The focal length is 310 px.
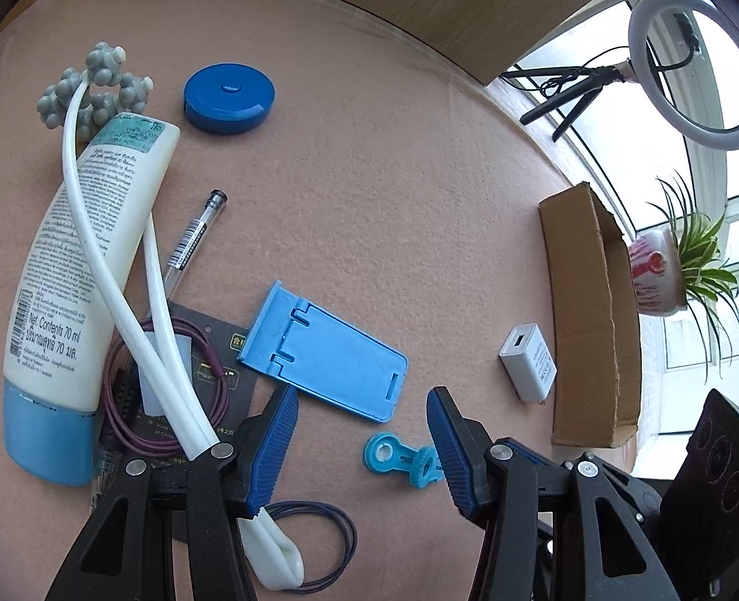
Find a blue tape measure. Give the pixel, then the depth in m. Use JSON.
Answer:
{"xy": [230, 98], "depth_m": 0.115}

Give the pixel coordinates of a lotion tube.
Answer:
(76, 278)

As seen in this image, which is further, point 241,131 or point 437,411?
point 241,131

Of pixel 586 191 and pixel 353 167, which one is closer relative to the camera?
pixel 353 167

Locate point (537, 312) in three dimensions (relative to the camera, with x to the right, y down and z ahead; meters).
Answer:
(0.144, 0.010, 0.236)

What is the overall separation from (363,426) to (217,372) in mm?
69

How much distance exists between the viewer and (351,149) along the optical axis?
163 mm

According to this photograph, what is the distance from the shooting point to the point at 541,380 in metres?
0.185

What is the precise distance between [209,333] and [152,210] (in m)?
0.058

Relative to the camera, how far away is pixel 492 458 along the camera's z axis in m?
0.073

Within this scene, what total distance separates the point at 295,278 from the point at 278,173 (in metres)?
0.053

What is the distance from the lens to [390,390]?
0.142 meters

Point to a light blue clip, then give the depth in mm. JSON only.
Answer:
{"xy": [402, 461], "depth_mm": 138}

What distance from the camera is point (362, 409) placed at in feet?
0.433

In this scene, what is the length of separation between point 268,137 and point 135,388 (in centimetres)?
13.1

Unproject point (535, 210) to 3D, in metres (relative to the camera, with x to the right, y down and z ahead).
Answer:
(0.172, -0.093, 0.276)

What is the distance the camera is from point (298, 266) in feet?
0.436

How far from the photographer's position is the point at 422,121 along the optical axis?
0.205 m

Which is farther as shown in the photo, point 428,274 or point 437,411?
point 428,274

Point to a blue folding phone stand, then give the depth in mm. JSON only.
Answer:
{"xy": [332, 354], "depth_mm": 130}

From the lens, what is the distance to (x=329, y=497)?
4.63 inches
